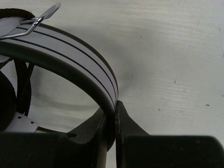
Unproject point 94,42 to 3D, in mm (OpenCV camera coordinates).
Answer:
(-21, -51, 207)

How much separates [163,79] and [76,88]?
115mm

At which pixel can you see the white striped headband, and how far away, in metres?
(69,55), 0.100 metres

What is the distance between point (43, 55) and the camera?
9.0cm

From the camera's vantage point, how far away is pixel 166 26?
7.36 inches

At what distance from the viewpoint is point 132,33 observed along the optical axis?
19.6cm

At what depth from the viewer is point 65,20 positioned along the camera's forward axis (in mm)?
206

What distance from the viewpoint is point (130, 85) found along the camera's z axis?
8.45 inches

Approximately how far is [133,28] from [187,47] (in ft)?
0.22

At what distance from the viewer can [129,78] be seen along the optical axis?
0.696 ft

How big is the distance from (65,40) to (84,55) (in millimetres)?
15

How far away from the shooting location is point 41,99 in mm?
245

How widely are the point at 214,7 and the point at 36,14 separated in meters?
0.21

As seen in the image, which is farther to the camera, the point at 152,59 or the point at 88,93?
the point at 152,59

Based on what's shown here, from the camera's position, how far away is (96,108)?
9.18 inches

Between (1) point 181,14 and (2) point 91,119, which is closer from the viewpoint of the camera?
(2) point 91,119

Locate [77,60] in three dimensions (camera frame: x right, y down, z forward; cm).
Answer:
(-2.1, -1.4, 10.1)

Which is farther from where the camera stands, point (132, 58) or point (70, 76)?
point (132, 58)
